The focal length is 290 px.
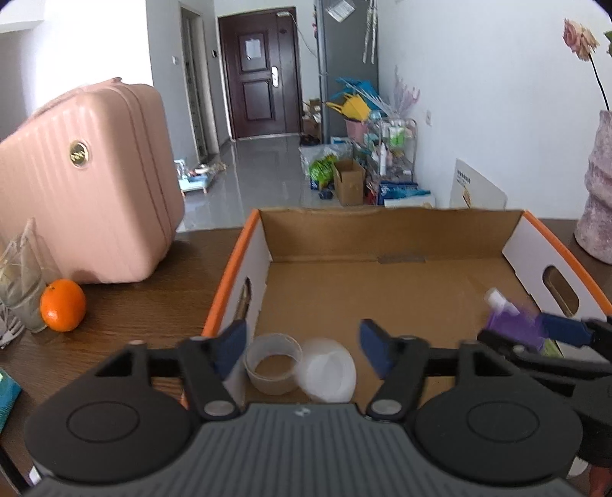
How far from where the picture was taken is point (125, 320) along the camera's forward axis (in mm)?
264

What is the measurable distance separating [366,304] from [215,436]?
0.236 m

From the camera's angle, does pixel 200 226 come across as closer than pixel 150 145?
No

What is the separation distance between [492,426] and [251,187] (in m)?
2.680

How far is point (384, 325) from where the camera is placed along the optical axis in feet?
0.815

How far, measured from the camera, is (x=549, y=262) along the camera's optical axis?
22.3 cm

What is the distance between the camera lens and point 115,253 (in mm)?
271

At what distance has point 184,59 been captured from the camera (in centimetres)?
241.8

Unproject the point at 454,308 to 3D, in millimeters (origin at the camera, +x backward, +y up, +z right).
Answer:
(-255, -54, 150)

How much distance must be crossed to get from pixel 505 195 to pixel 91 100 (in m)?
1.141

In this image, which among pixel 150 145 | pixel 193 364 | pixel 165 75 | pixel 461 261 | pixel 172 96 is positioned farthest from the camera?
pixel 172 96

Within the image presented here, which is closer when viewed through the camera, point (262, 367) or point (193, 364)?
point (193, 364)

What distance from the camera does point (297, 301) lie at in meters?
0.280

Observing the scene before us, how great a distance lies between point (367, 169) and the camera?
2001mm

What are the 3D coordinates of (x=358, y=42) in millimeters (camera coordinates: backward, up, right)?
(-2081, 1970, 500)

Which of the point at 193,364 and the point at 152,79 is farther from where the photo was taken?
the point at 152,79

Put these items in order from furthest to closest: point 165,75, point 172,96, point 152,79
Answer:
point 172,96 > point 165,75 > point 152,79

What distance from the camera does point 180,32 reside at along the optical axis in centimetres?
218.3

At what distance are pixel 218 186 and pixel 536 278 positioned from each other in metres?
2.748

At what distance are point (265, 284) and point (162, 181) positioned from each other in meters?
0.176

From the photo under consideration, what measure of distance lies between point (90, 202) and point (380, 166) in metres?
1.762

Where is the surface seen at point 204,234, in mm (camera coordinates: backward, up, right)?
(-398, 30, -145)

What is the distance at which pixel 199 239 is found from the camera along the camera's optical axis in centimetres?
38.8
